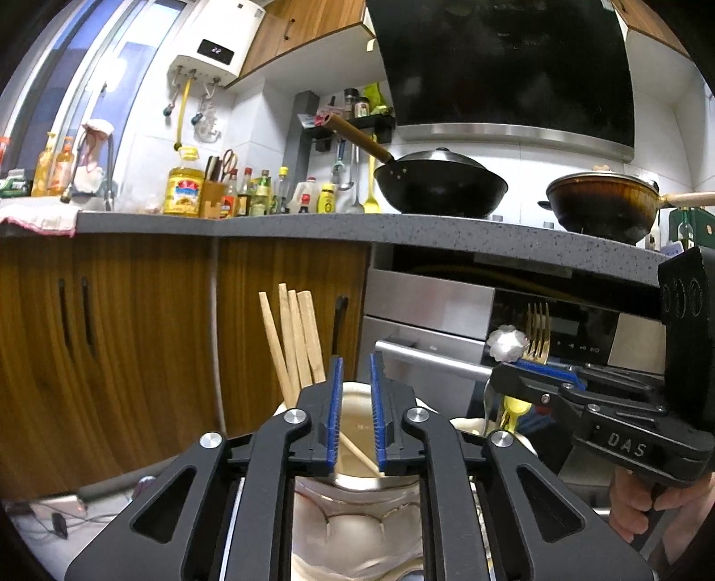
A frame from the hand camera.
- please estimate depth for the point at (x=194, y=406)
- roughly 67.3cm
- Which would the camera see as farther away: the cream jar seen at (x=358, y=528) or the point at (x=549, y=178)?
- the point at (x=549, y=178)
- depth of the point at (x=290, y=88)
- roughly 104.7cm
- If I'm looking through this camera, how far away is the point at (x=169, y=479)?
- roughly 4.6cm
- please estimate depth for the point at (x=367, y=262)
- roughly 45.0cm
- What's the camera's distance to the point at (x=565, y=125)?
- roughly 56.9cm
